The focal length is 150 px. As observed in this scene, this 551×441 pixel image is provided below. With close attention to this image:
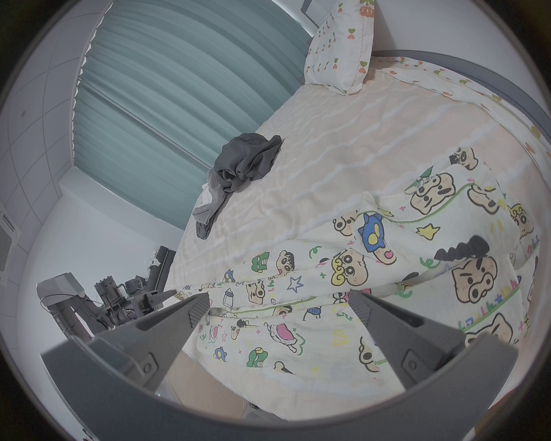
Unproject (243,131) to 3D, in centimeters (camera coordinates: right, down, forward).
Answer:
(-31.6, -89.6, 133.8)

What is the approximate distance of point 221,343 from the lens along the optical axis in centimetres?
24.0

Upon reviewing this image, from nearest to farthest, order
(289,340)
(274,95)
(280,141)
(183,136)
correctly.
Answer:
1. (289,340)
2. (280,141)
3. (274,95)
4. (183,136)

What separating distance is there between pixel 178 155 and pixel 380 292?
201.6cm

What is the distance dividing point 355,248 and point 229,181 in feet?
1.65

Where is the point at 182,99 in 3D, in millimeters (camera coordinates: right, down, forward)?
(-880, -1155, 1022)

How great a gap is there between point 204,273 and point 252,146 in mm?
468

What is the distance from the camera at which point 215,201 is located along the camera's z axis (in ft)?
2.10

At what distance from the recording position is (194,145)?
1410 mm

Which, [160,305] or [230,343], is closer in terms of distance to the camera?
[230,343]

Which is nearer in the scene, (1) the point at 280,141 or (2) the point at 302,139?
(2) the point at 302,139

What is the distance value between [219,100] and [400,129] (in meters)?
1.50

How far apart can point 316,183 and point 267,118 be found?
4.384 feet

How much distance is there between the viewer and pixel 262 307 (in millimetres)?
213

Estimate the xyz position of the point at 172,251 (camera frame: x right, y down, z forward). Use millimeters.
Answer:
(-1836, 548, 2301)

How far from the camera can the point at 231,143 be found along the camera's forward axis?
1.535ft

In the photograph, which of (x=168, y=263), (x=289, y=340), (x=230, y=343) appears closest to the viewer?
(x=289, y=340)

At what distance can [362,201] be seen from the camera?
165 mm

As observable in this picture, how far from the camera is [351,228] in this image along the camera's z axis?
0.18 metres

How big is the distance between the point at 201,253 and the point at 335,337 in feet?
2.03

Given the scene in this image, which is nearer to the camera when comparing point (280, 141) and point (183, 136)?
point (280, 141)

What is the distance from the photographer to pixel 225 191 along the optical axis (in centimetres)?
65.2

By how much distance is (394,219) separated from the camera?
0.13m
